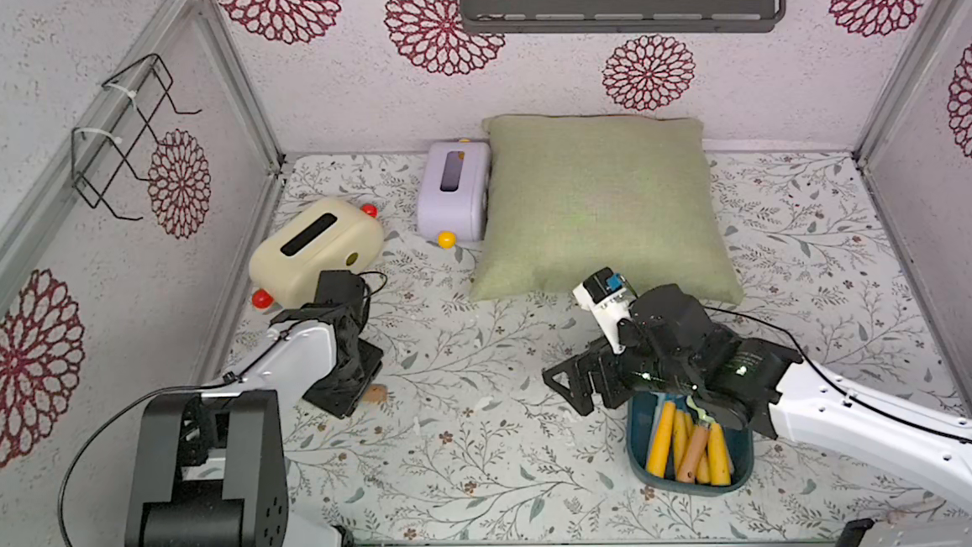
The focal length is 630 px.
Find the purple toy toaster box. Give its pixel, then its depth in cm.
(456, 181), 106.7 cm
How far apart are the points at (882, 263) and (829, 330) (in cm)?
18.8
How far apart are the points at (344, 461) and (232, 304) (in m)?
0.380
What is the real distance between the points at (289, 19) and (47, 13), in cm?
38.7
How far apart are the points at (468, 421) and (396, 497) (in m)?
0.136
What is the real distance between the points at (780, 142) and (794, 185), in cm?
11.8
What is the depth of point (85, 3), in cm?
76.8
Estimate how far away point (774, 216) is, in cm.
114.6
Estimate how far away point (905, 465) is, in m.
0.491
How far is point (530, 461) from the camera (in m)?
0.864
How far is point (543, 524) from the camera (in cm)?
81.5
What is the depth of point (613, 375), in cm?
70.1
